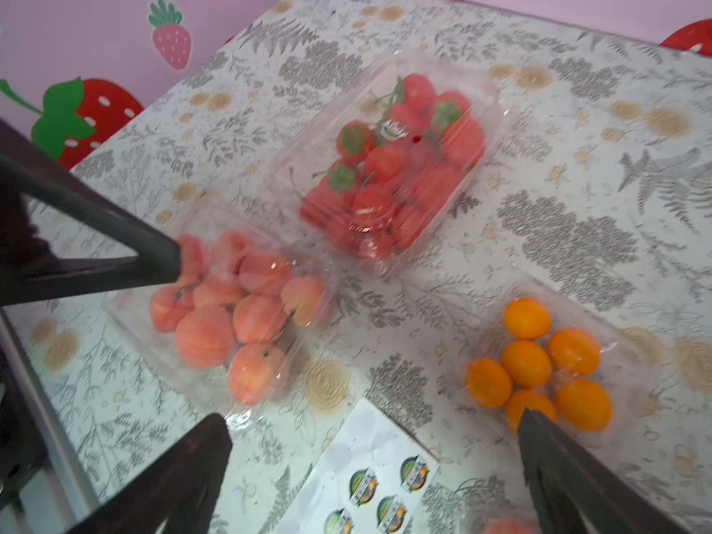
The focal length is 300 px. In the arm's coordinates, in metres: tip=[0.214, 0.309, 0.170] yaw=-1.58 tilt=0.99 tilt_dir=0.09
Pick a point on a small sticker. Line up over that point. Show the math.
Small sticker: at (414, 468)
Spot straight below the gripper: (403, 441)
Error right in the image ≈ 0.007 m
Error up in the image ≈ -0.017 m
Image right, in the arm's axes = (cos(yaw), sin(yaw)) = (cos(-1.58), sin(-1.58)) = (-0.009, -1.000)
Image up, in the arm's axes = (-sin(yaw), cos(yaw)) = (1.000, -0.009)
Move = error right × image right + error up × image up = 0.007 × (-0.009, -1.000) + (-0.017) × (1.000, -0.009) = (-0.017, -0.007) m
New position = tip + move = (0.214, 0.309) + (-0.017, -0.007) = (0.197, 0.302) m
Distance to move = √((-0.017)² + (-0.007)²) = 0.018 m
Already lined up (within 0.02 m)? 0.018 < 0.02, so yes
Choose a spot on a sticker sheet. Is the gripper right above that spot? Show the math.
Sticker sheet: at (373, 473)
Spot straight below the gripper: (403, 441)
Error right in the image ≈ -0.024 m
Error up in the image ≈ -0.020 m
Image right, in the arm's axes = (cos(yaw), sin(yaw)) = (cos(-1.58), sin(-1.58)) = (-0.009, -1.000)
Image up, in the arm's axes = (-sin(yaw), cos(yaw)) = (1.000, -0.009)
Move = error right × image right + error up × image up = -0.024 × (-0.009, -1.000) + (-0.020) × (1.000, -0.009) = (-0.020, 0.024) m
New position = tip + move = (0.214, 0.309) + (-0.020, 0.024) = (0.194, 0.333) m
Distance to move = √((-0.020)² + 0.024²) = 0.031 m
Lined up (within 0.02 m)? 0.031 ≥ 0.02, so no
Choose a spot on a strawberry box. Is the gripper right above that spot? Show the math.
Strawberry box: at (370, 176)
Spot straight below the gripper: (403, 441)
Error right in the image ≈ -0.018 m
Error up in the image ≈ 0.194 m
Image right, in the arm's axes = (cos(yaw), sin(yaw)) = (cos(-1.58), sin(-1.58)) = (-0.009, -1.000)
Image up, in the arm's axes = (-sin(yaw), cos(yaw)) = (1.000, -0.009)
Move = error right × image right + error up × image up = -0.018 × (-0.009, -1.000) + 0.194 × (1.000, -0.009) = (0.194, 0.016) m
New position = tip + move = (0.214, 0.309) + (0.194, 0.016) = (0.408, 0.325) m
Distance to move = √(0.194² + 0.016²) = 0.195 m
Lined up (within 0.02 m)? 0.195 ≥ 0.02, so no
